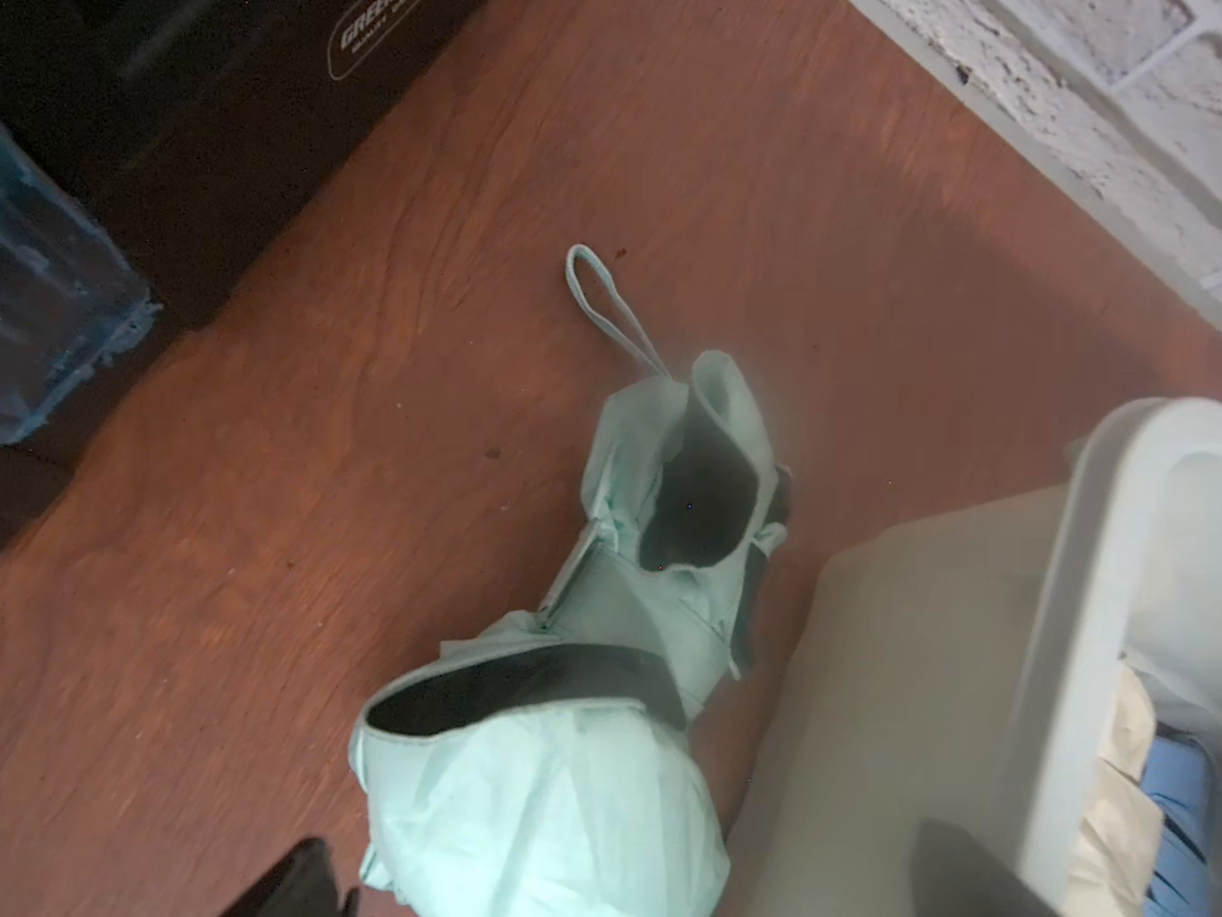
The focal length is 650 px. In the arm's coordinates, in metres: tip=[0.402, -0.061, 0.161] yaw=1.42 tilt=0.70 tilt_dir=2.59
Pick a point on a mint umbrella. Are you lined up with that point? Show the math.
Mint umbrella: at (549, 874)
Going straight down, the gripper lands at: (560, 763)
Error right in the image ≈ 0.000 m
Error up in the image ≈ -0.025 m
Image right, in the arm's axes = (cos(yaw), sin(yaw)) = (cos(1.42), sin(1.42)) = (0.150, 0.989)
Image up, in the arm's axes = (-sin(yaw), cos(yaw)) = (-0.989, 0.150)
Move = error right · image right + error up · image up = 0.000 · (0.150, 0.989) + (-0.025) · (-0.989, 0.150) = (0.025, -0.004) m
Target = tip + move = (0.402, -0.061) + (0.025, -0.004) = (0.427, -0.065) m
Length of the move = √(0.025² + (-0.004)²) = 0.025 m
Lined up (within 0.02 m)? 0.025 ≥ 0.02, so no
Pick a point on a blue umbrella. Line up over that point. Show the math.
Blue umbrella: at (1176, 893)
Going straight down, the gripper lands at: (560, 763)
Error right in the image ≈ 0.267 m
Error up in the image ≈ -0.078 m
Image right, in the arm's axes = (cos(yaw), sin(yaw)) = (cos(1.42), sin(1.42)) = (0.150, 0.989)
Image up, in the arm's axes = (-sin(yaw), cos(yaw)) = (-0.989, 0.150)
Move = error right · image right + error up · image up = 0.267 · (0.150, 0.989) + (-0.078) · (-0.989, 0.150) = (0.117, 0.252) m
Target = tip + move = (0.402, -0.061) + (0.117, 0.252) = (0.519, 0.191) m
Length of the move = √(0.117² + 0.252²) = 0.278 m
Lined up before the move (within 0.02 m)? 0.278 ≥ 0.02, so no
